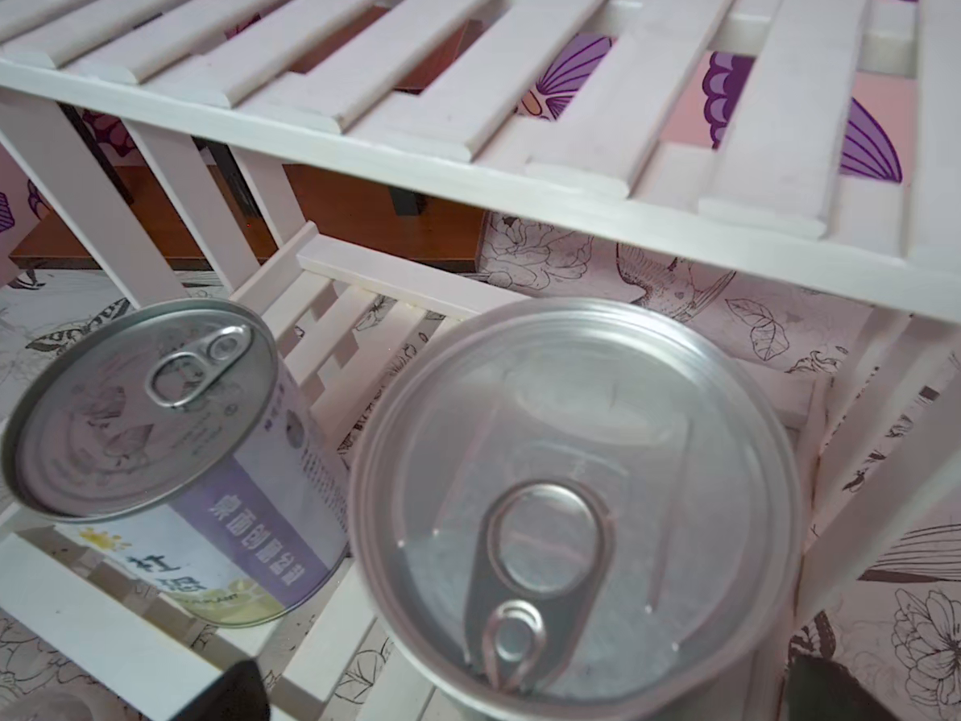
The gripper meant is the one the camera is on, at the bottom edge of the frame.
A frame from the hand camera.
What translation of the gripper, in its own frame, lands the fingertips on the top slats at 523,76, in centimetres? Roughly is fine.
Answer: The move is 0 centimetres to the left, 9 centimetres up and 7 centimetres forward.
